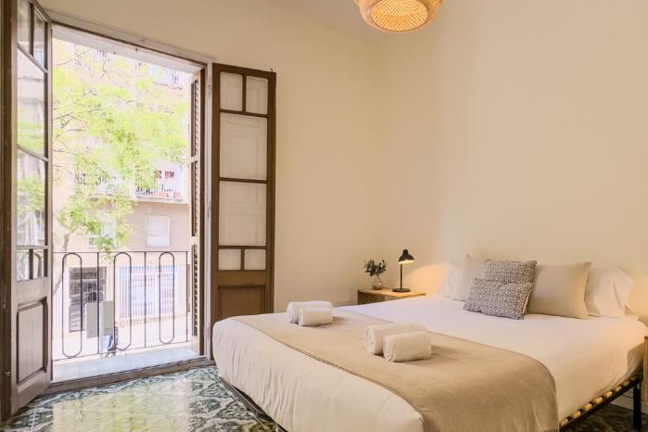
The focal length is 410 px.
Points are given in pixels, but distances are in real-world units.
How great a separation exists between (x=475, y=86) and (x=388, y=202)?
5.43 ft

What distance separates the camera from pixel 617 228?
2.77 metres

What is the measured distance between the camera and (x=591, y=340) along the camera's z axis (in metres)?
2.03

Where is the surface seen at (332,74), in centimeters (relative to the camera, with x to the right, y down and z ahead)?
(14, -163, 494)

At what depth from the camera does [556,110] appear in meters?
3.24

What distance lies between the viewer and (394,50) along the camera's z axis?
5.05 m

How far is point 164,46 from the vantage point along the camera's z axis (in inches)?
159

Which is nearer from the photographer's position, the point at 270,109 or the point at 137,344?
the point at 270,109

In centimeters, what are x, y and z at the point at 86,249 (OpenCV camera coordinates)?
(-440, 68, 850)

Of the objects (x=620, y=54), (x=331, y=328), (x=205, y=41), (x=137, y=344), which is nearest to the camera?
(x=331, y=328)

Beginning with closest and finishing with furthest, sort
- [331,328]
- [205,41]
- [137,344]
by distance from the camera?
[331,328], [205,41], [137,344]

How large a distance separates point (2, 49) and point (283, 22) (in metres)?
2.51

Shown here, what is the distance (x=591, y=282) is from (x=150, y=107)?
7.96 m

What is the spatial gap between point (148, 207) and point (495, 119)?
8.08 metres

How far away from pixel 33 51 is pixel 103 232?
4559 millimetres

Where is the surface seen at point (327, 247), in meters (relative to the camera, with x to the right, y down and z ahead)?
(0.07, 0.37, 4.82)

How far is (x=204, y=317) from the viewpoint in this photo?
414 centimetres

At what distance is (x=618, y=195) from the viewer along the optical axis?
279cm

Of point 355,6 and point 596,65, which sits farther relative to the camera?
point 355,6

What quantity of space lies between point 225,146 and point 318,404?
10.2 feet

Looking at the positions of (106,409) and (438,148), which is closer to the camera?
(106,409)

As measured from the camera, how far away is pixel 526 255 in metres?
3.38

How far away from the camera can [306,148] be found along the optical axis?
4.73 meters
